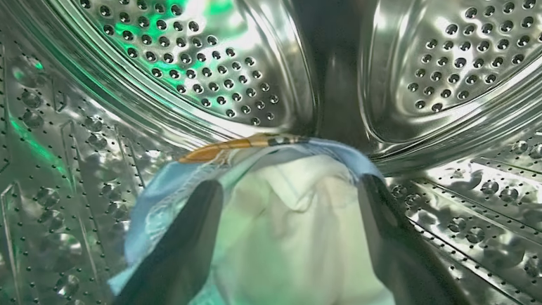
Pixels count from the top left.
Would you say pixel (63, 127) sits under 50 cm away from the camera? Yes or no?
yes
Would you say pixel (82, 128) sits under 15 cm away from the camera? Yes or no?
no
Would you say pixel (86, 155) sits under 13 cm away from the camera? Yes or no?
no
Would you say pixel (8, 177) sits under 70 cm away from the camera? Yes or no?
yes
Would you say pixel (24, 157) sits under 20 cm away from the camera? Yes or no?
no
Would you say pixel (518, 174) sits under 20 cm away from the camera? Yes or no?
no
